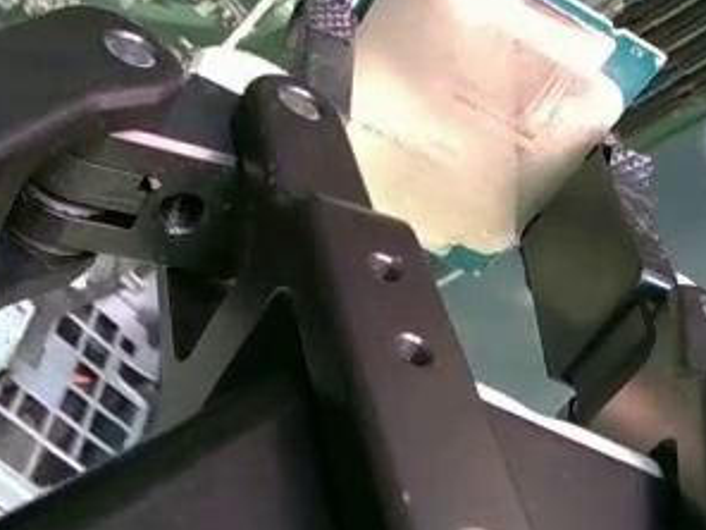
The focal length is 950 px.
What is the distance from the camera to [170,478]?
0.220 ft

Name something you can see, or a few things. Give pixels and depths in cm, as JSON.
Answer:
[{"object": "cpu", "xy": [485, 108], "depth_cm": 14.2}]

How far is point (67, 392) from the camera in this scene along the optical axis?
1.107 feet

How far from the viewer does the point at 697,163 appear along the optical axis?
28.5 centimetres

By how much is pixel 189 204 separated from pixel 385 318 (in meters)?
0.039

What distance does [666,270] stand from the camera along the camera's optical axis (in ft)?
0.417

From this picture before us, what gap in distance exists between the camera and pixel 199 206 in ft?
0.365

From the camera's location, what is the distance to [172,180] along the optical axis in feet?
0.344

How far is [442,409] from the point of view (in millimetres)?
75

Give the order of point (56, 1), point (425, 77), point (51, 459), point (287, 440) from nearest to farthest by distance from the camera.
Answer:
point (287, 440) → point (425, 77) → point (56, 1) → point (51, 459)

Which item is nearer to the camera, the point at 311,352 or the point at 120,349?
the point at 311,352

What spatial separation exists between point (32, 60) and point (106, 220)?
0.065 feet

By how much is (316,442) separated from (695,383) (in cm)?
4.8

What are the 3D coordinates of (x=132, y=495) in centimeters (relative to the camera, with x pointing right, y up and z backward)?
(-1.5, -1.5, -6.5)

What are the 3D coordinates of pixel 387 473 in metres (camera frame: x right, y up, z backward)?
(0.002, -0.014, -0.067)

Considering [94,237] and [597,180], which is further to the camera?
[597,180]

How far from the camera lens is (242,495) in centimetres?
6.9

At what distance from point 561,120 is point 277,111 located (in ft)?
0.180
